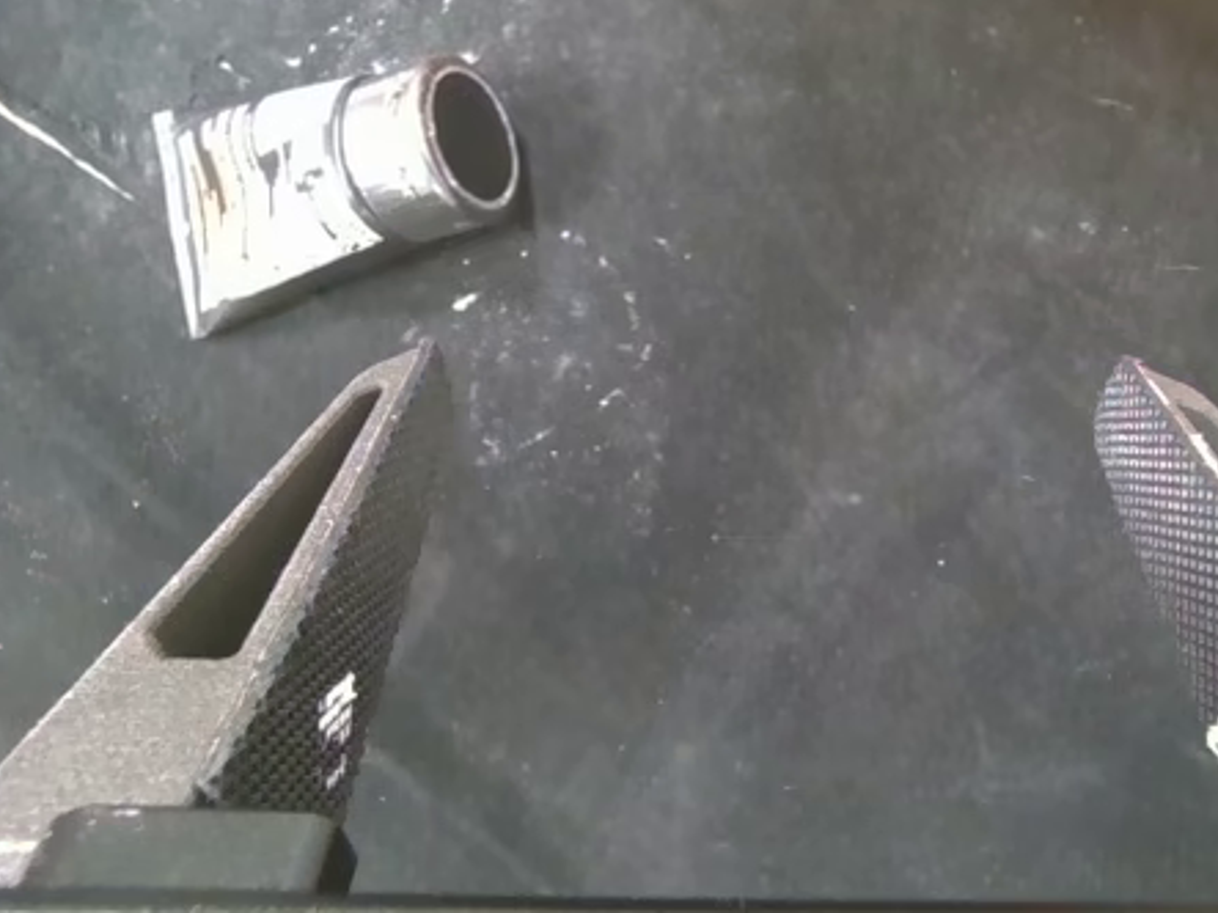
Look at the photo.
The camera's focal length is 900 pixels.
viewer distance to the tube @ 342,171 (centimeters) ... 24.3
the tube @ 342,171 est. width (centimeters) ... 5.0
